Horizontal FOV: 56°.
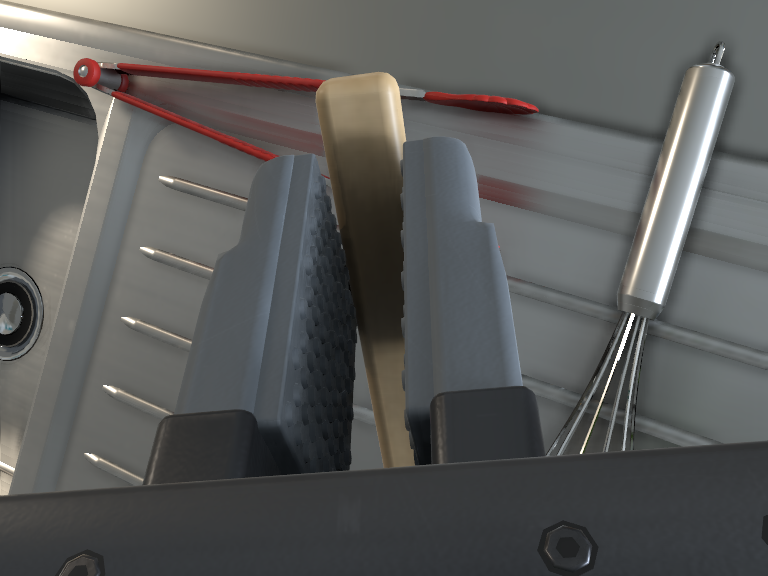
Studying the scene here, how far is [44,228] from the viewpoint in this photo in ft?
2.277

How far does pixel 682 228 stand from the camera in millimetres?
315

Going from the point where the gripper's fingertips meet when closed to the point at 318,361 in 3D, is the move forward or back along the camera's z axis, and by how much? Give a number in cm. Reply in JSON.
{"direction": "back", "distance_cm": 2.6}

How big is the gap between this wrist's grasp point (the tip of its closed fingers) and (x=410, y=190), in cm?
2.5

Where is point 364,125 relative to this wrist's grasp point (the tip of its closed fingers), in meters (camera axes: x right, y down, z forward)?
(-0.002, -0.017, -0.011)

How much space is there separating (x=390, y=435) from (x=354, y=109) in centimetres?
6.7

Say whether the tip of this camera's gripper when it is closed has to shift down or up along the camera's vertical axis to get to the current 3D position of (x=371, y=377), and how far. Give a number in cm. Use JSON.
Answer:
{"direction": "down", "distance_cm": 2.8}

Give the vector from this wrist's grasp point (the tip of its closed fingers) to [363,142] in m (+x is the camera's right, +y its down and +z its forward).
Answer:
(-0.002, -0.014, -0.009)

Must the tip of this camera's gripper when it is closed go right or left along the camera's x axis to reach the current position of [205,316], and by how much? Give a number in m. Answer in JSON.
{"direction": "left", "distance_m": 0.022}

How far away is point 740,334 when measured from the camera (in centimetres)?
32.9

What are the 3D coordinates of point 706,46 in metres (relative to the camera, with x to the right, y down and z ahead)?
(0.150, -0.112, 0.339)

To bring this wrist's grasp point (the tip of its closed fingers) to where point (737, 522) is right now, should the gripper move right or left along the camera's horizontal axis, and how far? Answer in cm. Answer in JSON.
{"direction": "right", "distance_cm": 3.0}

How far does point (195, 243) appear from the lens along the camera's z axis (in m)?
0.435

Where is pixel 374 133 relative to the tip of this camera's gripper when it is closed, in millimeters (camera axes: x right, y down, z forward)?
(0, -15, -10)

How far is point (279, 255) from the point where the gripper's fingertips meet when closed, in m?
0.032

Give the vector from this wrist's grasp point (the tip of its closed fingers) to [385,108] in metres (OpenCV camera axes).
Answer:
(0.001, -0.019, -0.012)

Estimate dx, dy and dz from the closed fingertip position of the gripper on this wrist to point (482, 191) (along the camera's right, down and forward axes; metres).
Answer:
(0.051, -0.039, 0.241)

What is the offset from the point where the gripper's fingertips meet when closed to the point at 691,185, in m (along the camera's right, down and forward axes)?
(0.134, -0.034, 0.183)
